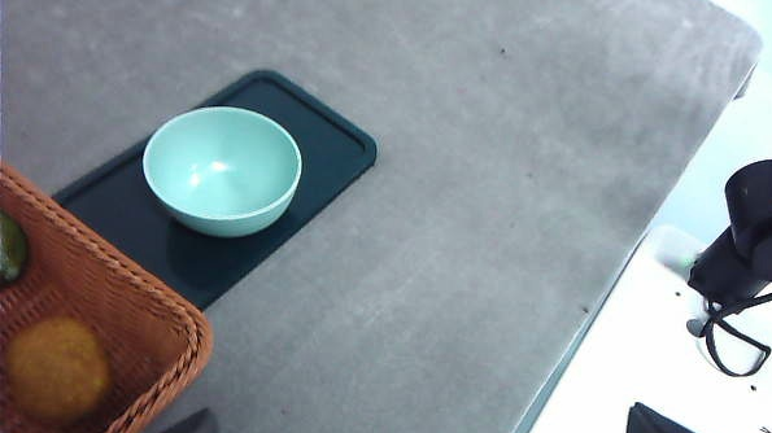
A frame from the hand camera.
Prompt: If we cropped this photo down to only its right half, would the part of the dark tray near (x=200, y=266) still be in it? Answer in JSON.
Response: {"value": "no"}

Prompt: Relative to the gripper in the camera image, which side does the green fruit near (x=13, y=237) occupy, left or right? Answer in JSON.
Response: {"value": "left"}

